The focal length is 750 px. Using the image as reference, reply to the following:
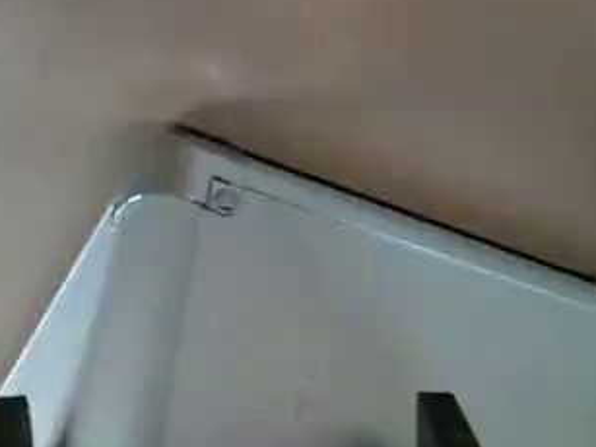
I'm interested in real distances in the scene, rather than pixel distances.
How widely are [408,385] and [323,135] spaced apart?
5.9cm

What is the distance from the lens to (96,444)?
5.26 inches

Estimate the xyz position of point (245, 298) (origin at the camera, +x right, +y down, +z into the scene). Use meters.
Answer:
(-0.011, 0.015, 0.155)

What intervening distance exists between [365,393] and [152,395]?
0.046 m

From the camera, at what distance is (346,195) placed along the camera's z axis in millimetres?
187

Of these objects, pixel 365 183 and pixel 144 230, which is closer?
pixel 144 230

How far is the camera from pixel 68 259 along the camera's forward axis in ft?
0.763

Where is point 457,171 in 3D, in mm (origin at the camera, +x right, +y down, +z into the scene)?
(39, -13, 187)

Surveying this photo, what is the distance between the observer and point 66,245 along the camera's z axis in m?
0.226

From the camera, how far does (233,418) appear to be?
142 millimetres

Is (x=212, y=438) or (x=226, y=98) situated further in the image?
(x=226, y=98)

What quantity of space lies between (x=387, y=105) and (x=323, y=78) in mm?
17

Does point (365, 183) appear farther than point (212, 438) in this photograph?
Yes

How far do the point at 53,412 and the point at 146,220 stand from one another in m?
0.042

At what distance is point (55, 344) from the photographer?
0.186 meters

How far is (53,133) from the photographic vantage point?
182 millimetres

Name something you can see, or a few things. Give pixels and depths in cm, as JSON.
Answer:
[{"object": "case", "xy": [385, 356], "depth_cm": 16.6}]

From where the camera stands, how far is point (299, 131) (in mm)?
177
